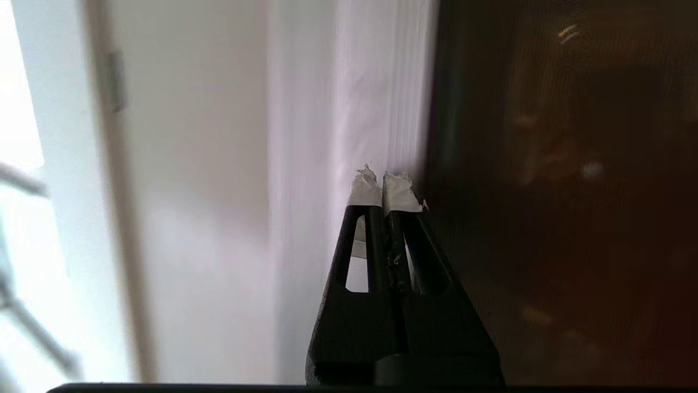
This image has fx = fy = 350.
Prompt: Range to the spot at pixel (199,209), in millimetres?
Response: About 574 millimetres.

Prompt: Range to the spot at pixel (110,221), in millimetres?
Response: About 737 millimetres.

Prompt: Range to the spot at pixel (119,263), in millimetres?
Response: About 757 millimetres.

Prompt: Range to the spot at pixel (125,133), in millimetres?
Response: About 651 millimetres.

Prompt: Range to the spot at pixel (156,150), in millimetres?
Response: About 607 millimetres.

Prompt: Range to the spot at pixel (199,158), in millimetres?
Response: About 548 millimetres.

